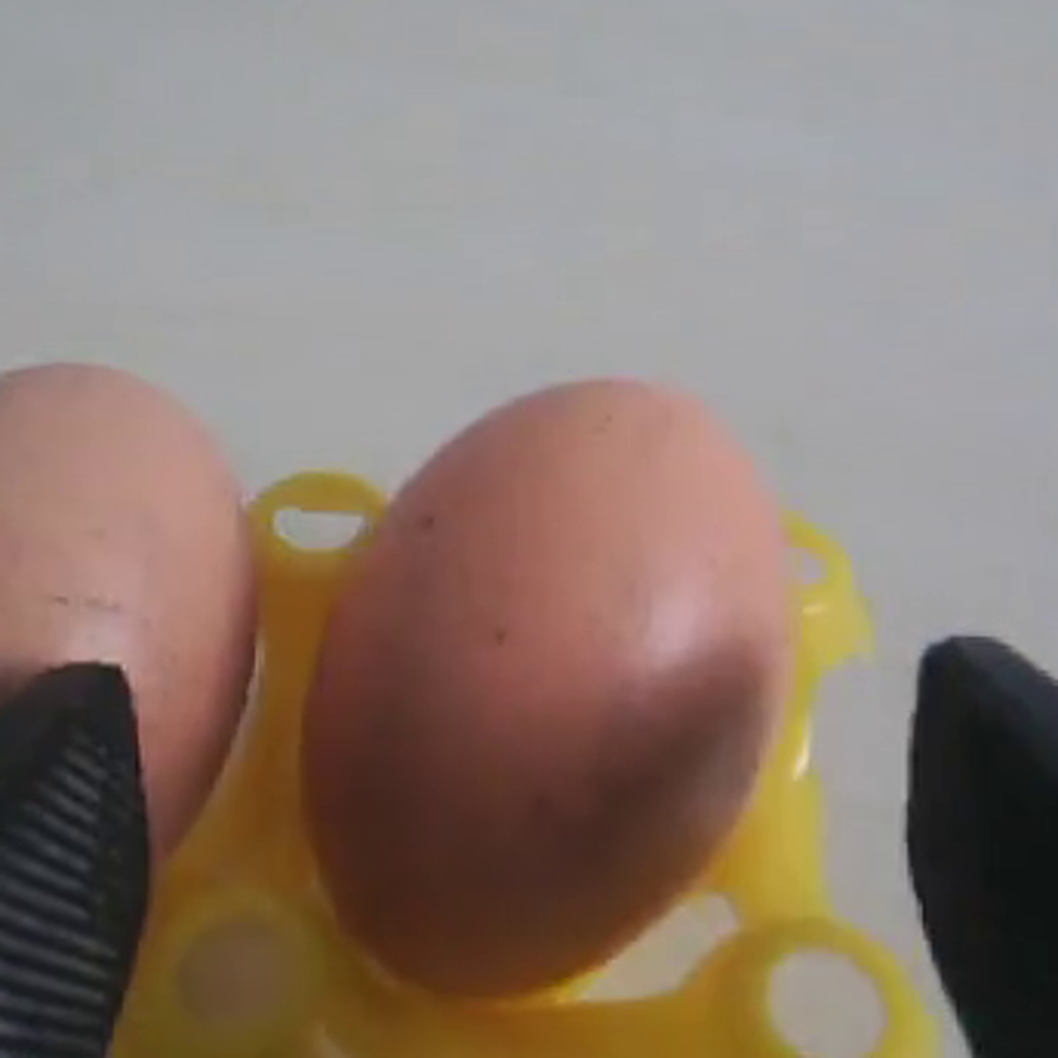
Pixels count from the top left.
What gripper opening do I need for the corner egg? Roughly 1.6 inches.
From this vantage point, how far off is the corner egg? About 4.8 inches from the camera.
